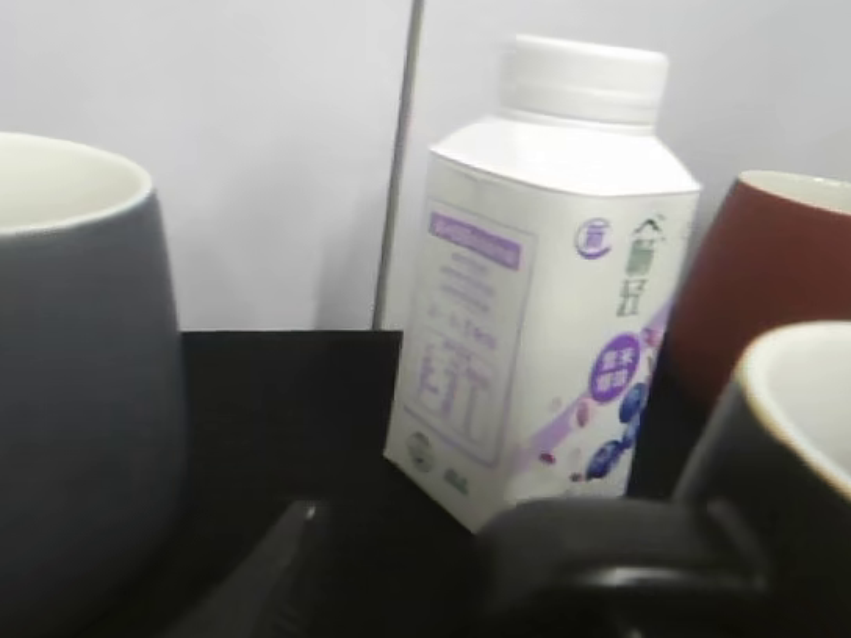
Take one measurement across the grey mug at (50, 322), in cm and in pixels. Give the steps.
True size ≈ 9.1 cm
Endpoints: (50, 139), (50, 635)
Size in pixels = 635 − 139 = 496 px
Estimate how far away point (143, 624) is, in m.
0.151
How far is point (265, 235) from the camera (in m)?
0.256
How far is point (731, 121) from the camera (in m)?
0.299
